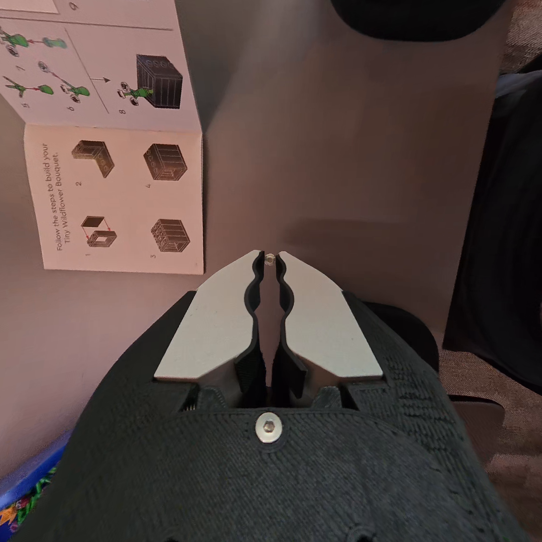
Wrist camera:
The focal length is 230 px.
1. depth of the black chair @ x=410, y=17
Answer in a sentence.
It's 14.5 centimeters away.
2. For this image, determine the depth of the open instruction booklet @ x=117, y=164. Answer in a sentence.
It's about 16.1 centimeters away.
3. Is the spot at x=526, y=207 or the spot at x=29, y=383 the nearer one? Answer in a sentence.
It looks like the spot at x=526, y=207 is nearer.
